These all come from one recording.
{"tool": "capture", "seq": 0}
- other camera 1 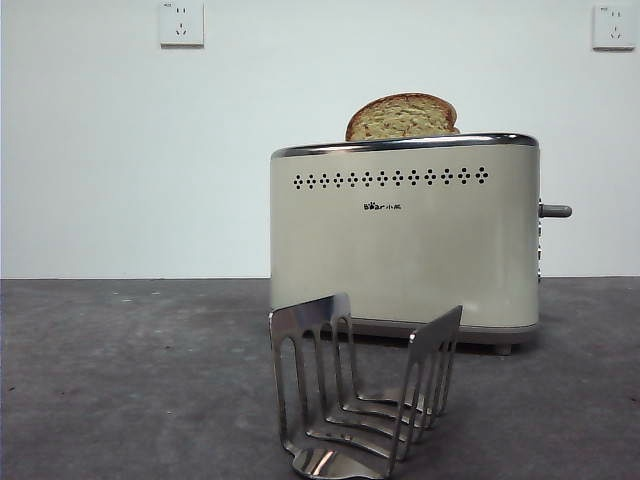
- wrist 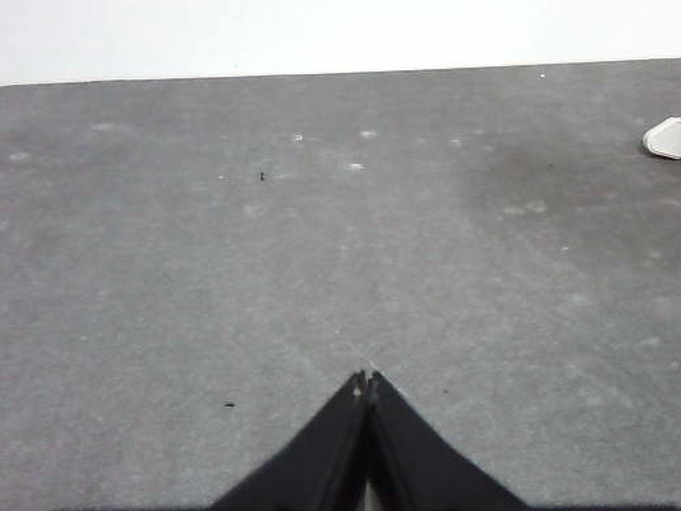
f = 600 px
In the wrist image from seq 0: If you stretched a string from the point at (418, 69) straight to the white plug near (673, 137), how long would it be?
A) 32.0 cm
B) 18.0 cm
A

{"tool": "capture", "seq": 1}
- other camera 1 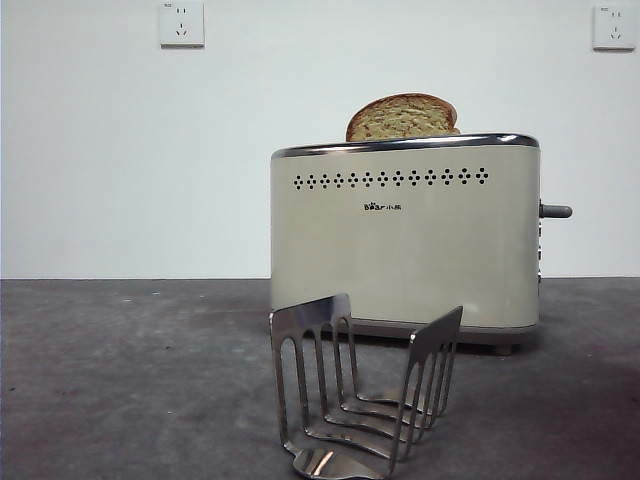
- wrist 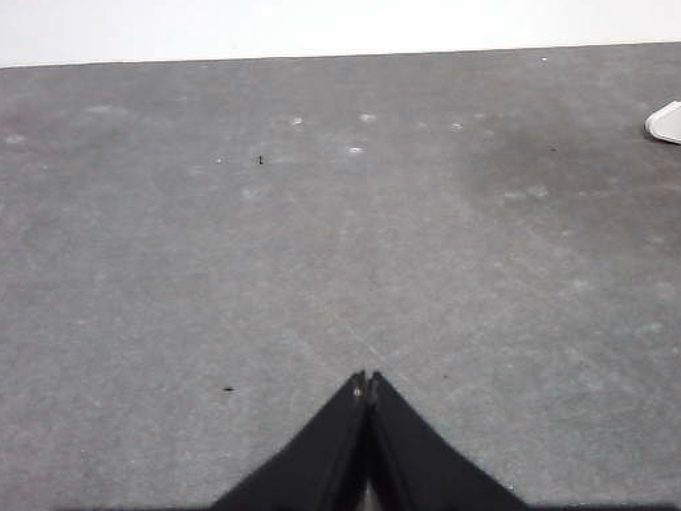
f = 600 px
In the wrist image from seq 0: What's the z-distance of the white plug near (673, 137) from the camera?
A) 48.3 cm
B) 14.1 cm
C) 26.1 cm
A

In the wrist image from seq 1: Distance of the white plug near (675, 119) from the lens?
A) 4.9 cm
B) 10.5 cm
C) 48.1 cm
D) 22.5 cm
C

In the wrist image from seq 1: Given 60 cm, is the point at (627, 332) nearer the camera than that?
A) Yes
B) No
A

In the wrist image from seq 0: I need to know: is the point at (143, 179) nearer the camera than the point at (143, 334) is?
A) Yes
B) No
B

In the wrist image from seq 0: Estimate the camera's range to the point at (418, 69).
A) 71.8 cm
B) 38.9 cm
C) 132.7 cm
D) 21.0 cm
A

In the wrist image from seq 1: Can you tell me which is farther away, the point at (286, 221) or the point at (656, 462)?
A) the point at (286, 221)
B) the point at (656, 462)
A

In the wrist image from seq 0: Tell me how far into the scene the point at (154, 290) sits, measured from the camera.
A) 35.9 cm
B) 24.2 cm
A

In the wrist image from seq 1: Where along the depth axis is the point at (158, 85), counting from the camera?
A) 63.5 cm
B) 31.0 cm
A

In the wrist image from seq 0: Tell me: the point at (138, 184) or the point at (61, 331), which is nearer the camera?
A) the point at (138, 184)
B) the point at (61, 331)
B

